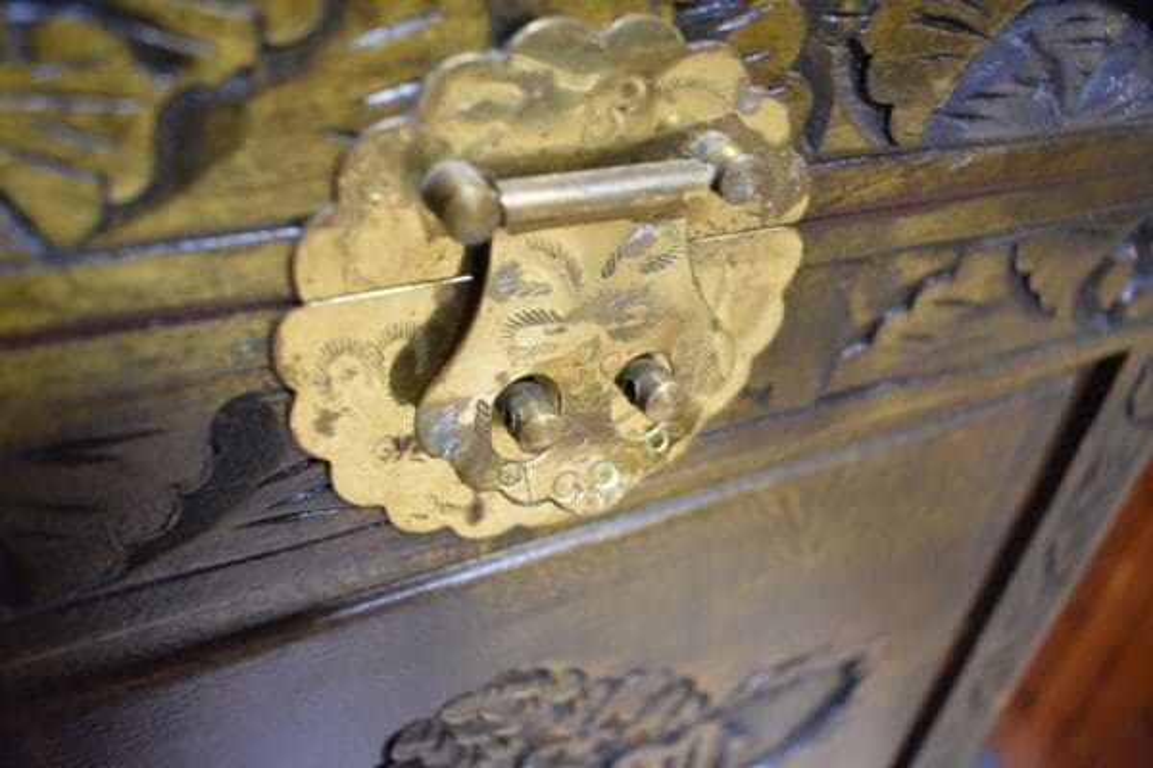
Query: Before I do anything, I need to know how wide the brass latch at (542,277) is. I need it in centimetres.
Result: That'd be about 11.1cm.
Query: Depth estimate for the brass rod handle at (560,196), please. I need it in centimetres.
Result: About 27.9cm.
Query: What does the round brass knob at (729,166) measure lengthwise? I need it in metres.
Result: Roughly 0.015m.
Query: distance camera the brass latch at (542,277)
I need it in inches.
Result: About 11.7in from the camera.
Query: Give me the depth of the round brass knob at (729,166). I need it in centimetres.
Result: Depth: 29.8cm.
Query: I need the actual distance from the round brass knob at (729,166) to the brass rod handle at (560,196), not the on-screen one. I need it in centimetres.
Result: Roughly 3.9cm.
